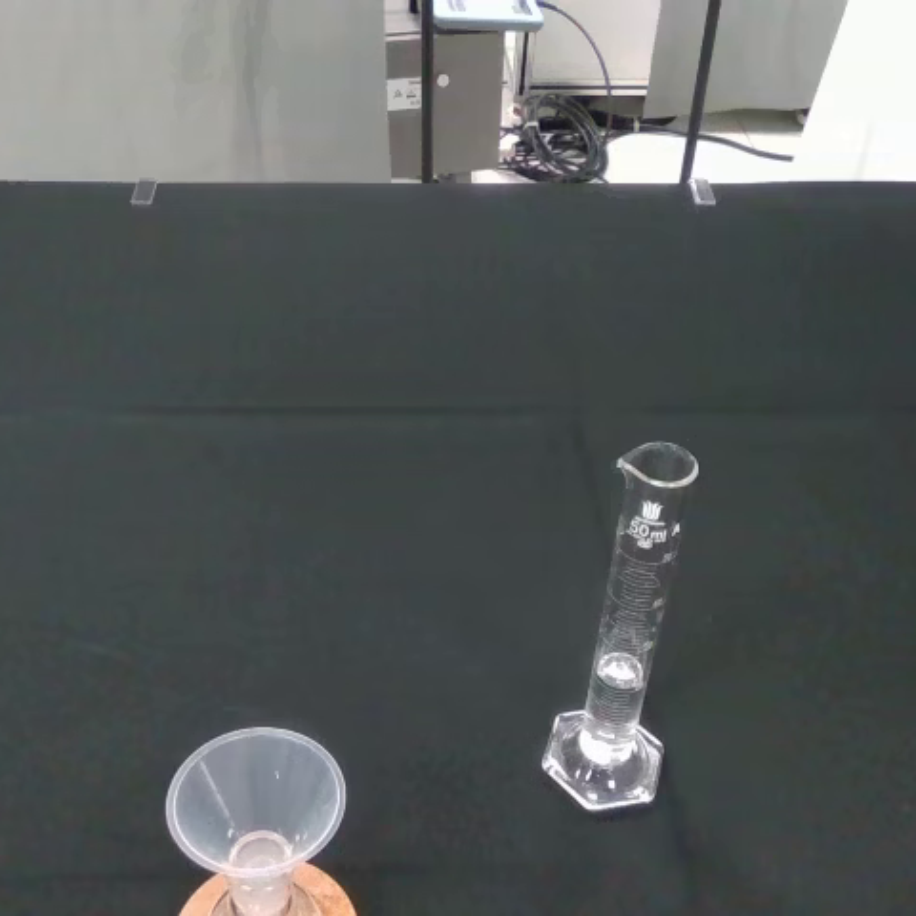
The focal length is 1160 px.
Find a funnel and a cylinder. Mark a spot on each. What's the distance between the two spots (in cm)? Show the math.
Funnel: pixel (258, 798), depth ≈ 43.9 cm
Cylinder: pixel (634, 632), depth ≈ 51.9 cm
Gap in the image plane ≈ 16.4 cm
Depth gap = 51.9 − 43.9 = 8.0 cm
Total distance = √(gap in the image plane² + depth gap²) = √(16.4² + 8.0²) = 18.2 cm
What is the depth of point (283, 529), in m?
0.715
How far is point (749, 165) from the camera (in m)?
2.608
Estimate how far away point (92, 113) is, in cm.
206.4
